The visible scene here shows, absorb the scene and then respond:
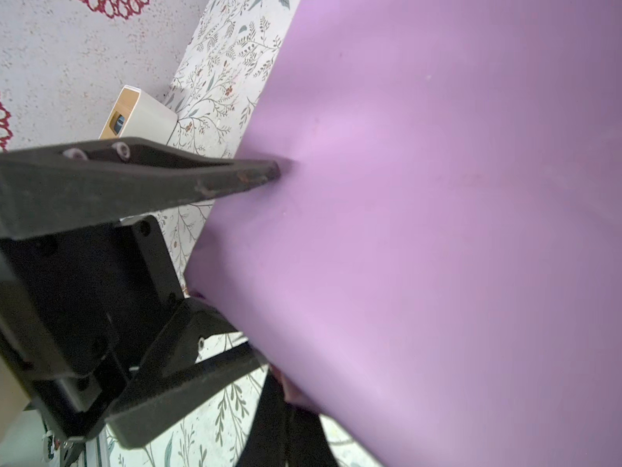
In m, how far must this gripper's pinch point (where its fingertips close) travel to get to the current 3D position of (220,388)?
0.03

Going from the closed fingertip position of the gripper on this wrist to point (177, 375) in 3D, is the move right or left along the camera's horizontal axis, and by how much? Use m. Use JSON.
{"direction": "left", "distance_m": 0.042}

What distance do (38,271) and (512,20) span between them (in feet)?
0.45

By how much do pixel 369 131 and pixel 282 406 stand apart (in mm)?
73

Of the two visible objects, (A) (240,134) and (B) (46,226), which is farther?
(A) (240,134)

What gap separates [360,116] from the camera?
0.07 metres

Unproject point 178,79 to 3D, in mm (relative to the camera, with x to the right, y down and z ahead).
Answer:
(-247, -267, 456)

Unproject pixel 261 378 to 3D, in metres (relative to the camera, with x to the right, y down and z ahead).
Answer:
(-0.032, 0.085, 0.164)

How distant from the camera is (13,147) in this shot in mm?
414

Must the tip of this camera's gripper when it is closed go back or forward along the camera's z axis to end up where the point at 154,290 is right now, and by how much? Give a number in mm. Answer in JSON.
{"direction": "forward", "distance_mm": 30}

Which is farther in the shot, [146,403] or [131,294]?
[131,294]

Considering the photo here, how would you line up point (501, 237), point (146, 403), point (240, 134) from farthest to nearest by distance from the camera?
point (240, 134) > point (146, 403) > point (501, 237)

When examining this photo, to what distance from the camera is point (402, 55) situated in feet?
0.23

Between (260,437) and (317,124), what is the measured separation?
8.3 cm

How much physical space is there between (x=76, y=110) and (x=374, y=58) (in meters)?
0.63

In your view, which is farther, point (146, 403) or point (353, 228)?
point (146, 403)

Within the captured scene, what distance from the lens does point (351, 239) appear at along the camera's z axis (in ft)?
0.20

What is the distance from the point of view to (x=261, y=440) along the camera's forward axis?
0.06m

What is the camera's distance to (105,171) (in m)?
0.07

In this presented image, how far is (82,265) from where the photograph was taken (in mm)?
91

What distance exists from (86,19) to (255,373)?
63.1 centimetres

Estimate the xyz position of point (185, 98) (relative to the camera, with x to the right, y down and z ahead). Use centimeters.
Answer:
(-20.6, -20.7, 40.4)

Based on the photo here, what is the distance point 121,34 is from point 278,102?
1.944ft

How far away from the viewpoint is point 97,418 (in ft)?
0.33

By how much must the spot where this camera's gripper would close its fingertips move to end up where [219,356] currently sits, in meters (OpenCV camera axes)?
(-0.027, -0.002, 0.008)

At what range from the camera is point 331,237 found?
0.215 feet

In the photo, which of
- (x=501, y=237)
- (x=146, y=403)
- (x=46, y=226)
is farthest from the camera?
(x=146, y=403)
